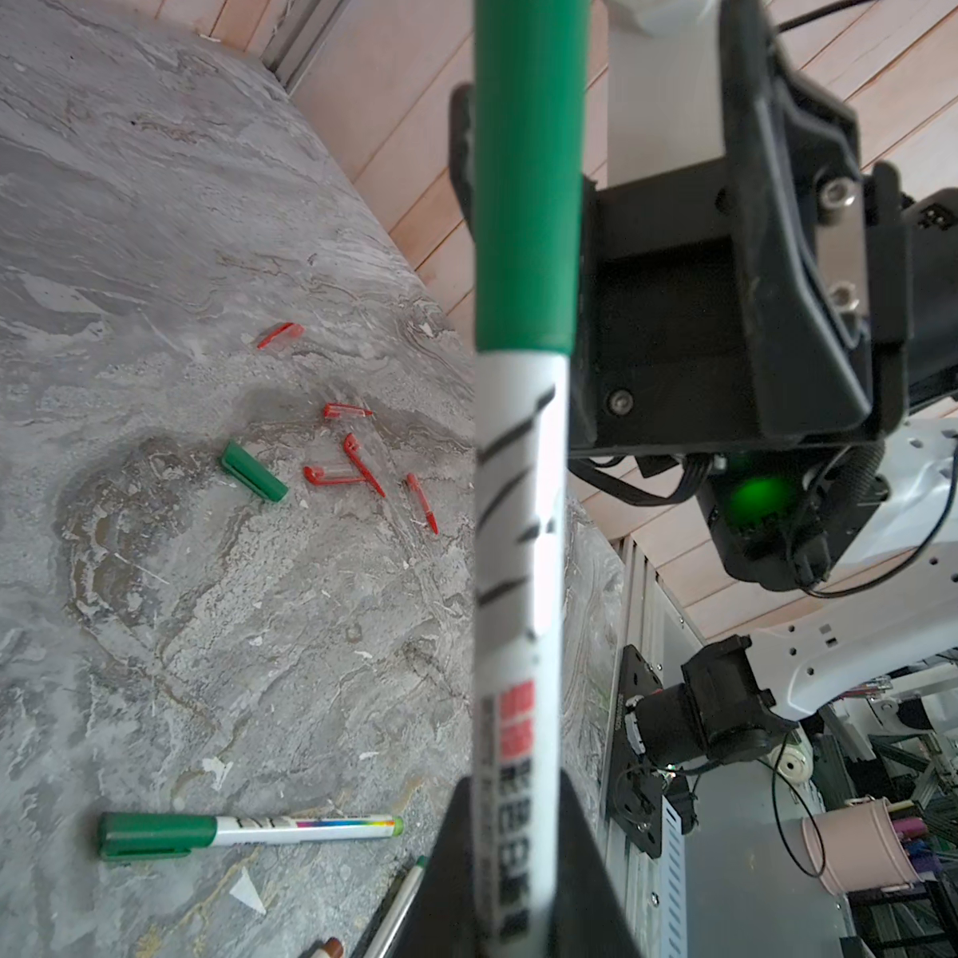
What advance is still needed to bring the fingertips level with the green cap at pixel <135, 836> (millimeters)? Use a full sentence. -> The approach depth from the fingertips to the green cap at pixel <135, 836> is about 61 millimeters.
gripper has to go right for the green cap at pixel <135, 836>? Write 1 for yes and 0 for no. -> 0
